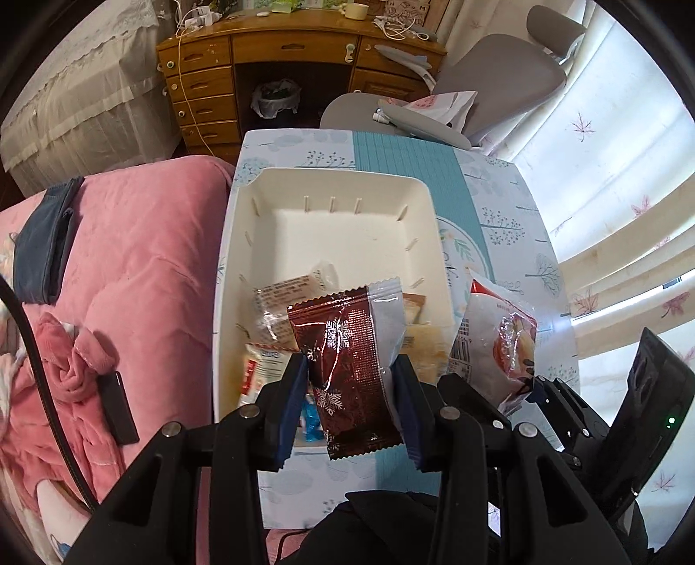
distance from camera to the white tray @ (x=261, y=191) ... 34.0cm
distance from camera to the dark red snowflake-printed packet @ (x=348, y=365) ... 11.3cm
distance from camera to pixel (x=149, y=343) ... 40.8cm
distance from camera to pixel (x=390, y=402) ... 11.1cm
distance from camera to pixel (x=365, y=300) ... 11.6cm
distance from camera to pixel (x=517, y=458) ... 5.5cm
